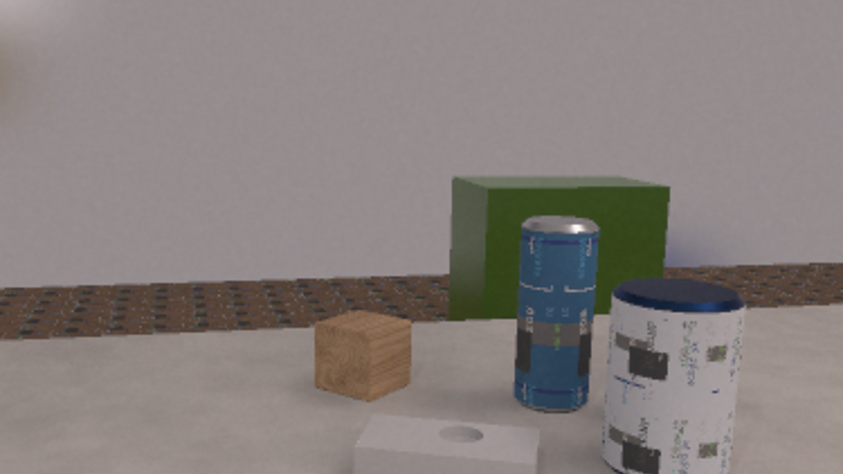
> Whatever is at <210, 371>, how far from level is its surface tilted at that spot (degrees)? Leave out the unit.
0
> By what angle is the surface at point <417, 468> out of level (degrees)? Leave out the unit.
90
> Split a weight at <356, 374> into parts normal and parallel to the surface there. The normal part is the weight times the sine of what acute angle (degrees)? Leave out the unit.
0
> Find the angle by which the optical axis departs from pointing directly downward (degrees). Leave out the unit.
81
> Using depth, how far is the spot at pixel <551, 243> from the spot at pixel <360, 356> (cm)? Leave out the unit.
16
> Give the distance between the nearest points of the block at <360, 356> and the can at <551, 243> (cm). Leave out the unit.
8
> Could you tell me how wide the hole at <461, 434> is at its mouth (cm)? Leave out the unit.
3
